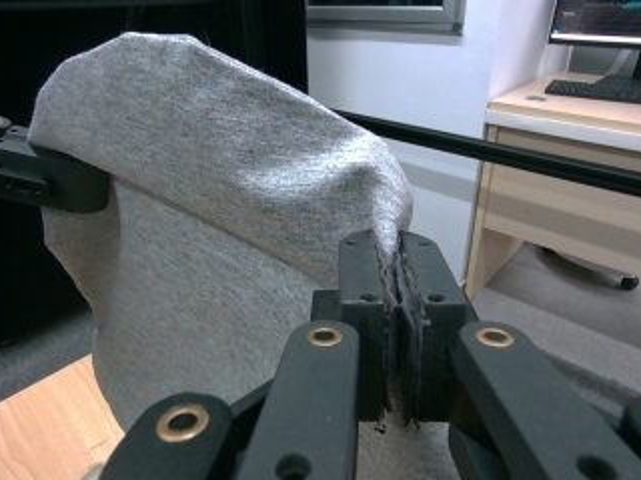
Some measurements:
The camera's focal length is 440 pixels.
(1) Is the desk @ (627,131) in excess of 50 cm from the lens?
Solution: Yes
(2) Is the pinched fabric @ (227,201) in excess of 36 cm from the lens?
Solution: No
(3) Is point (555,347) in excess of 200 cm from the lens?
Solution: No
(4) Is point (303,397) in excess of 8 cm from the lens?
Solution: No
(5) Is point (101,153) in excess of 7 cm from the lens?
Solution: Yes
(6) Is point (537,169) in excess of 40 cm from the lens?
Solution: Yes
